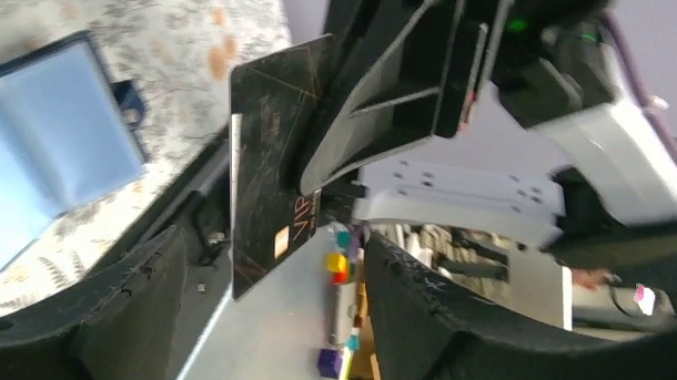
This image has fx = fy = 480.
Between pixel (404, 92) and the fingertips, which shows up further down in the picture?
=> the fingertips
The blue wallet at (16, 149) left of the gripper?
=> yep
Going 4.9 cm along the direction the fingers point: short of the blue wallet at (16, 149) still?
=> yep
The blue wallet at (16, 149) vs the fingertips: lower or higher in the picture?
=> higher
